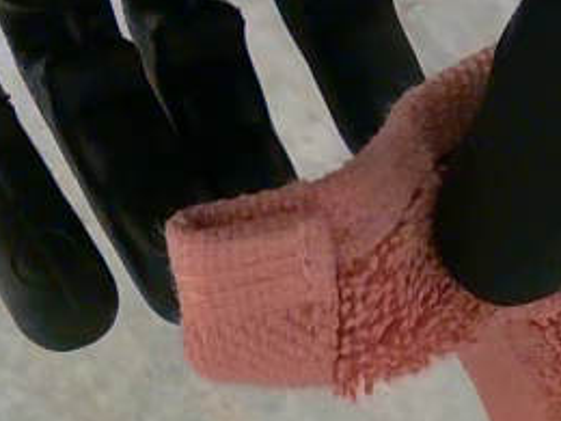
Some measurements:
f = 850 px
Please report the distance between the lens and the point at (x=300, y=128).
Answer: 659 mm from the camera.
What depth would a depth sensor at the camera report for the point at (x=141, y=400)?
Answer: It's roughly 621 mm from the lens.
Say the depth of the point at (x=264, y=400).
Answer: 629 mm from the camera.
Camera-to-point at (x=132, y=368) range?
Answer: Estimated at 624 mm.
